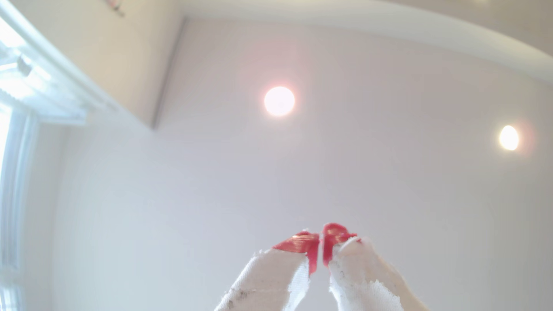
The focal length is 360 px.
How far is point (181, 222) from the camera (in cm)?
74.5
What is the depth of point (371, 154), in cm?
73.8
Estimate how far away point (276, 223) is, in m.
0.730
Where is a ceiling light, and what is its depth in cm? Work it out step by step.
Position in the image: (279, 99)
Edges: (264, 101), (294, 101)
Size in pixels = 294 − 264 = 30 px
True size ≈ 6.5 cm
Depth = focal length × true size ÷ size in pixels = 360 × 6.5 ÷ 30 = 78.0 cm
